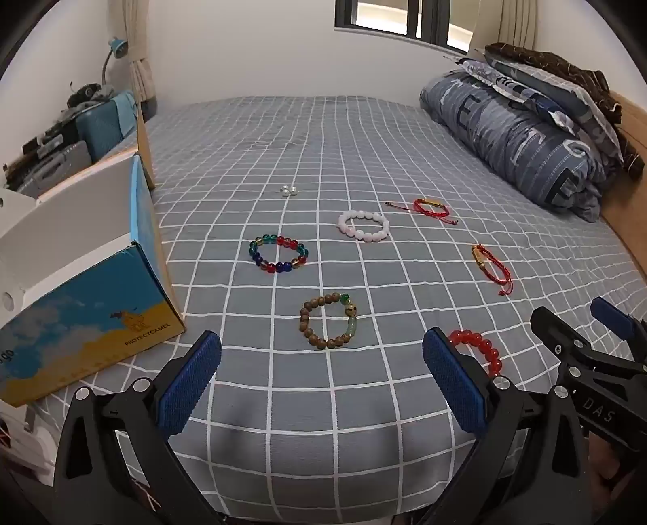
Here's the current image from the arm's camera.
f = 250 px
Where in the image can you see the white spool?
no white spool in view
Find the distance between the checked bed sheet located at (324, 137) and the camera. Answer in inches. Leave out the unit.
27.1
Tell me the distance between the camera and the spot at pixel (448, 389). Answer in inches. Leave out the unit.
3.1
